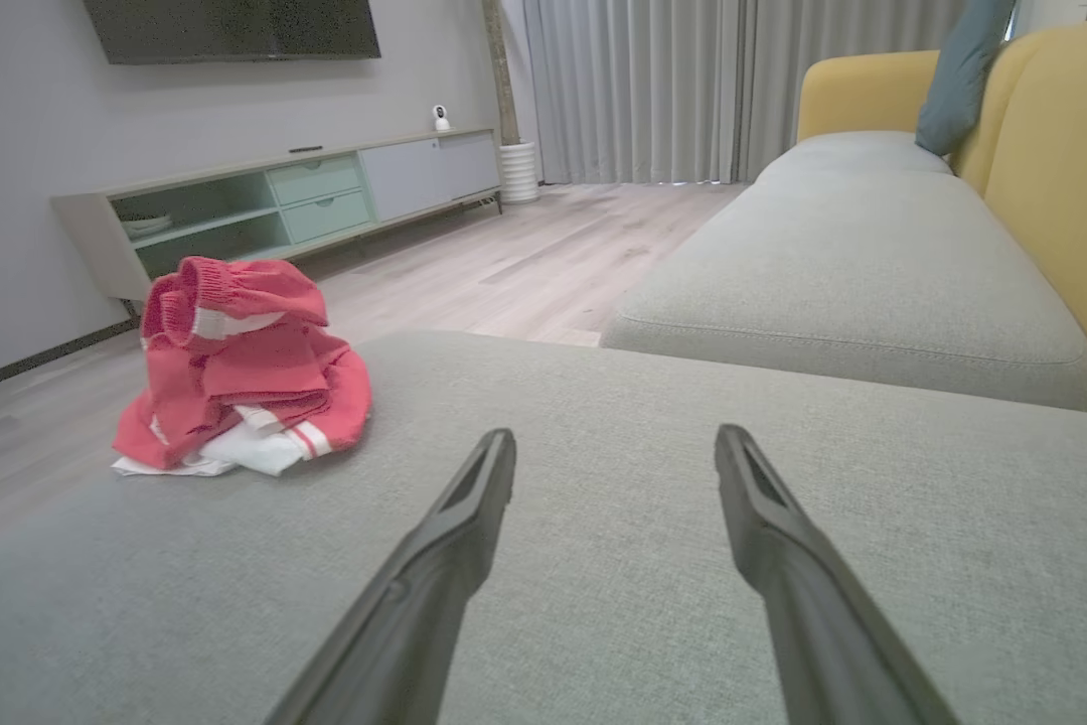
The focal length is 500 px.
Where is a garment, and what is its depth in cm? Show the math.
Position in the image: (251, 401)
Edges: (241, 464), (244, 262)
Apparent span = sqrt((244 - 241)^2 + (464 - 262)^2) = 202 px
Actual span: about 15.2 cm
Depth = focal length * actual span / apparent span = 500 * 15.2 / 202 = 37.6 cm
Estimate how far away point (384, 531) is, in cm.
28.3
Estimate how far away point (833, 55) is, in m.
3.000
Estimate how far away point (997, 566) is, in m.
0.221
